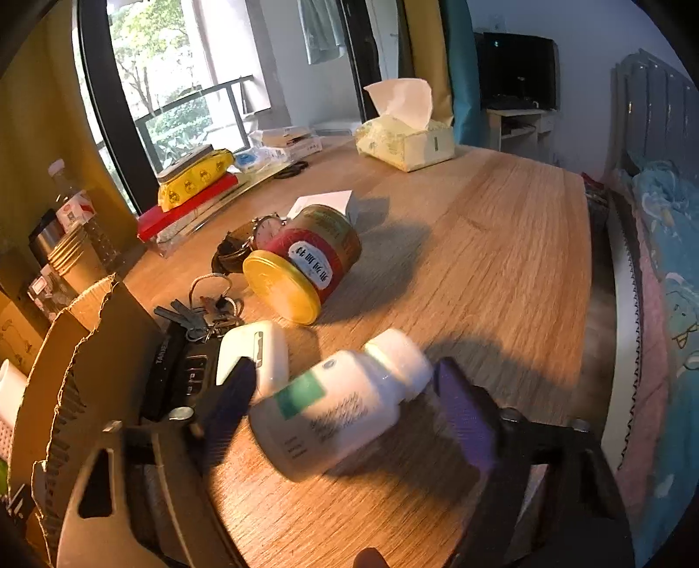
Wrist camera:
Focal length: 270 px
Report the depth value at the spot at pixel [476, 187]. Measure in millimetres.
263 mm
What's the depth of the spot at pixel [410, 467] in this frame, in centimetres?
10.2 cm
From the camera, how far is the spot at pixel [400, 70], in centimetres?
74.9 cm
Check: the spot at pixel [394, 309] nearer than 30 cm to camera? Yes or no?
yes
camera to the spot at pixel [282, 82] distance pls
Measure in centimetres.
172.8 cm
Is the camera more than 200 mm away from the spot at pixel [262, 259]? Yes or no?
no
